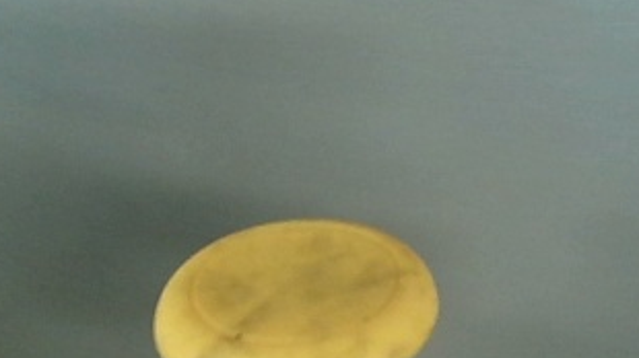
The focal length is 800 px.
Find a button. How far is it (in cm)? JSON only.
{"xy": [297, 319], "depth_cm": 11.3}
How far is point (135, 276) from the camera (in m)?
0.310
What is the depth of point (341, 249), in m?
0.128
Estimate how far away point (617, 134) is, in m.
0.292
